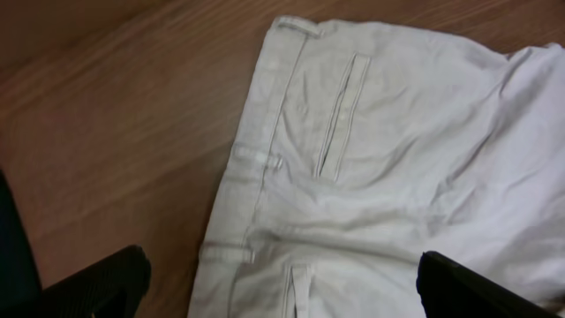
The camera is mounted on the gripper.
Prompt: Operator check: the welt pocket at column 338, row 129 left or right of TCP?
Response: right

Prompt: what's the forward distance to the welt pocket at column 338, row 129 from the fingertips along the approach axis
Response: around 9.0 in

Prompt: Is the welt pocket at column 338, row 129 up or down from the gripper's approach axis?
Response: down

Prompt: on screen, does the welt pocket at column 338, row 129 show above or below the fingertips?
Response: above

